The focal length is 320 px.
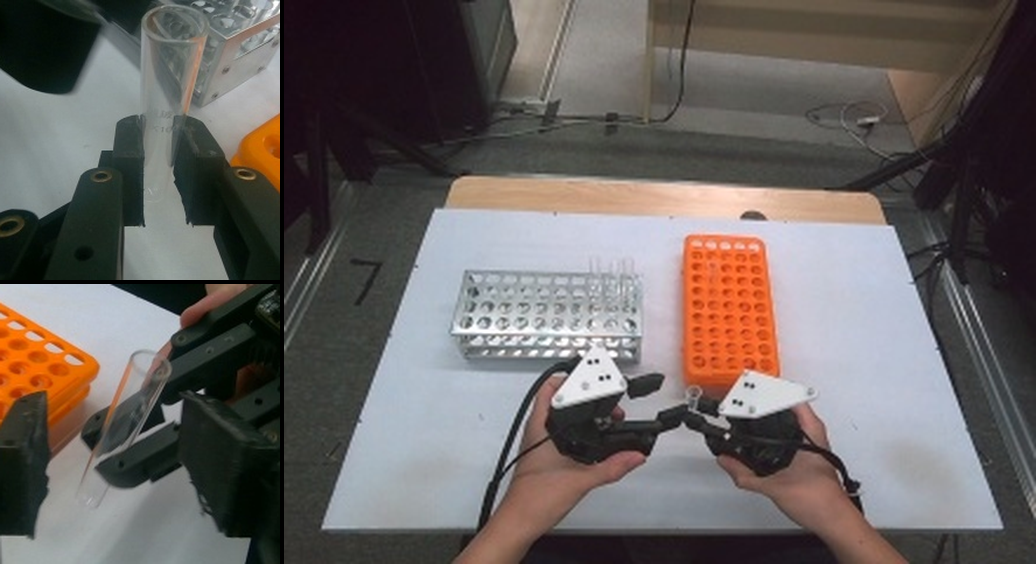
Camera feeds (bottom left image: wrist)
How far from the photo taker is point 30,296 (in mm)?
415

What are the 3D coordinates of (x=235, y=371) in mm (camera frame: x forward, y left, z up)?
(169, -46, 26)

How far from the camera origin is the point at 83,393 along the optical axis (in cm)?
28.2

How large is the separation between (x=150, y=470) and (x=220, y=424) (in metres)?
0.06

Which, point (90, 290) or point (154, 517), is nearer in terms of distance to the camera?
point (154, 517)

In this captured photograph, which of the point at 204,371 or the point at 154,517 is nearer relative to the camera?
the point at 204,371

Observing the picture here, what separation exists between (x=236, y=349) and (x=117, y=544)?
0.15 m

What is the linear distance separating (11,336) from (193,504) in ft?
0.68

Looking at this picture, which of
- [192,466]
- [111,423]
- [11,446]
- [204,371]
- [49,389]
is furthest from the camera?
[49,389]

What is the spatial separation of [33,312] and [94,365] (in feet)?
0.59

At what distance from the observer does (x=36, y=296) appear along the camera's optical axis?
41.9 centimetres

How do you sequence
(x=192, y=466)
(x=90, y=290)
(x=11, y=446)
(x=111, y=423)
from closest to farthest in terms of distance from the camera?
(x=11, y=446)
(x=192, y=466)
(x=111, y=423)
(x=90, y=290)

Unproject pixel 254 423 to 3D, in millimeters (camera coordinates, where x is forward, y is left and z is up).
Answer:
(135, -44, 0)

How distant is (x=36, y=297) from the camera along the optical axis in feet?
1.37

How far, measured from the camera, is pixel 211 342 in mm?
158

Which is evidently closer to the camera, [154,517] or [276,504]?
[276,504]

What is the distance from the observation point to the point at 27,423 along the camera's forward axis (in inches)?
3.17

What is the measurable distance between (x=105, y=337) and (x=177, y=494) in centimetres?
22.2

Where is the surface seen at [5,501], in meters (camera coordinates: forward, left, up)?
(0.072, 0.032, -0.018)

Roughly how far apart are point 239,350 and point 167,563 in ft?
0.49

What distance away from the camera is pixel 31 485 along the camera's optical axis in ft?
0.25

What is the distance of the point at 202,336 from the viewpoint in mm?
160

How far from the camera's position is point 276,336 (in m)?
0.15
